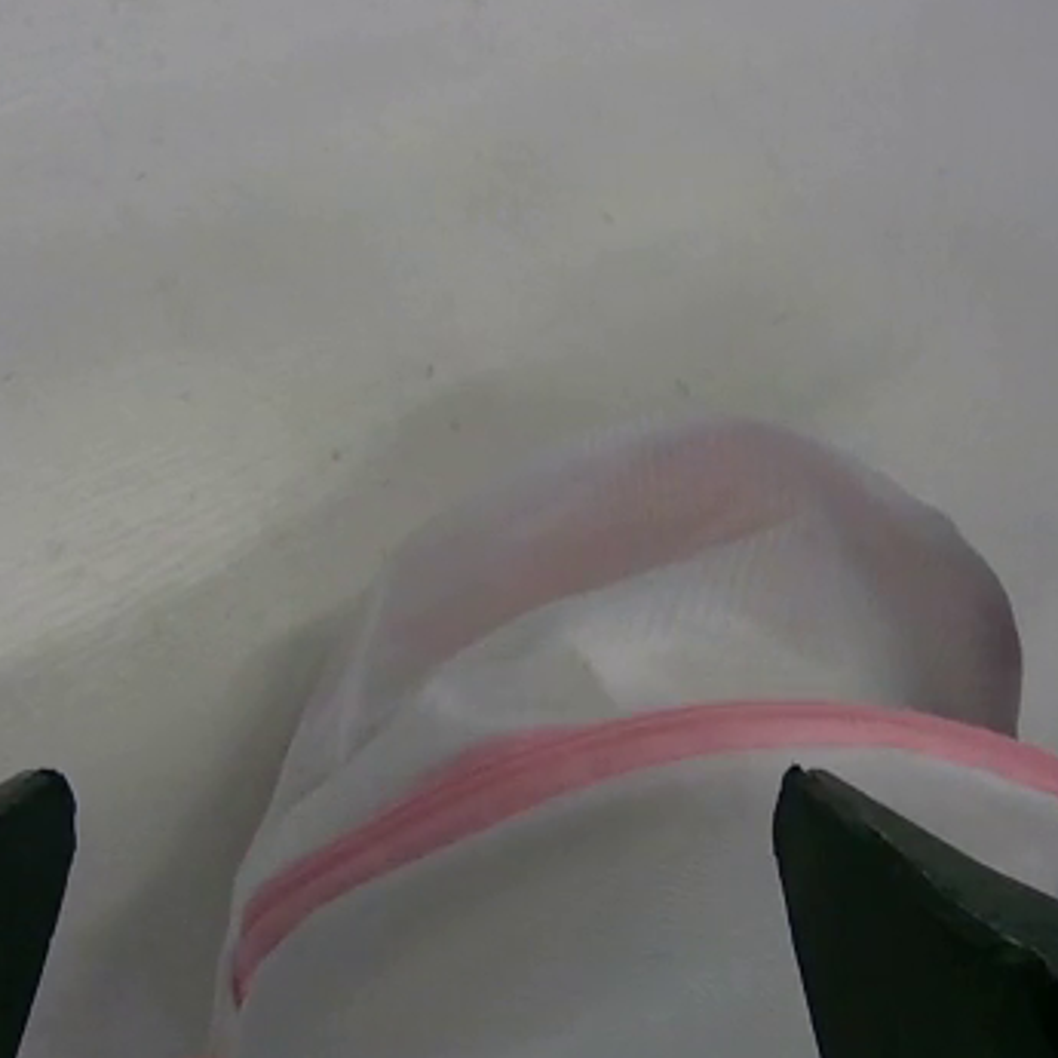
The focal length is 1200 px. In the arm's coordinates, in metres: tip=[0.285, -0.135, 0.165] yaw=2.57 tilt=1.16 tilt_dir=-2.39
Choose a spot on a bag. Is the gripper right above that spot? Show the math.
Bag: at (516, 1044)
Going straight down, the gripper lands at: (127, 827)
Offset right in the picture ≈ 0.041 m
Offset up in the picture ≈ -0.039 m
Picture right, in the arm's axes = (cos(yaw), sin(yaw)) = (cos(2.57), sin(2.57)) = (-0.841, 0.541)
Picture up, in the arm's axes = (-sin(yaw), cos(yaw)) = (-0.541, -0.841)
Move = offset right × picture right + offset up × picture up = 0.041 × (-0.841, 0.541) + (-0.039) × (-0.541, -0.841) = (-0.013, 0.055) m
Goal = tip + move = (0.285, -0.135) + (-0.013, 0.055) = (0.272, -0.080) m
Distance to move = √((-0.013)² + 0.055²) = 0.057 m
Lined up (within 0.02 m)? 0.057 ≥ 0.02, so no
